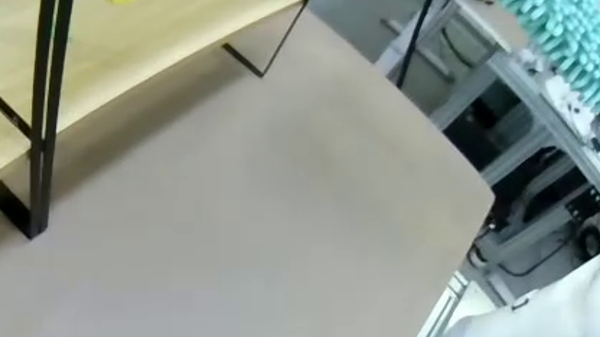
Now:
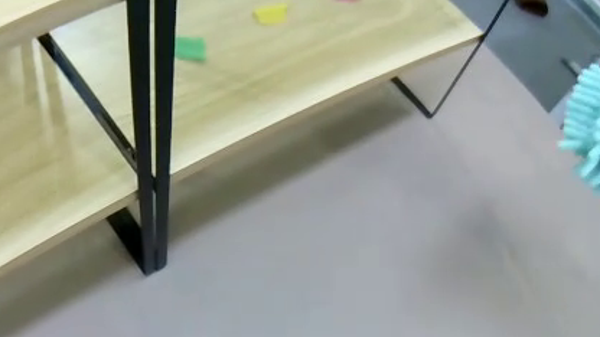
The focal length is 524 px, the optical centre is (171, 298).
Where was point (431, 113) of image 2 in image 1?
[262, 72]
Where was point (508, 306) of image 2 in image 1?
[354, 226]
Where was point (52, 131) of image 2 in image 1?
out of view
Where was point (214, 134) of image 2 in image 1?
[87, 99]
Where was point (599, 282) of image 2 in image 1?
[434, 199]
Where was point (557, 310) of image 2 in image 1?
[399, 225]
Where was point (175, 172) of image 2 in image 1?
[59, 132]
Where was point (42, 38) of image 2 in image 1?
out of view
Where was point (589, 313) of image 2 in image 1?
[429, 225]
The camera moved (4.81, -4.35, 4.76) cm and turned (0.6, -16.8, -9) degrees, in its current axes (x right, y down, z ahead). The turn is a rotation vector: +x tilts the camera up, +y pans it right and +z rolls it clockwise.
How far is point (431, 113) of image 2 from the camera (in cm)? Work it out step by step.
Match in image 1: (262, 72)
Lens distortion: too large to triangulate
Depth ~ 58.2 cm
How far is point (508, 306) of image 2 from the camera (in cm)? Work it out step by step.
Match in image 1: (354, 226)
Lens distortion: too large to triangulate
Depth ~ 50.6 cm
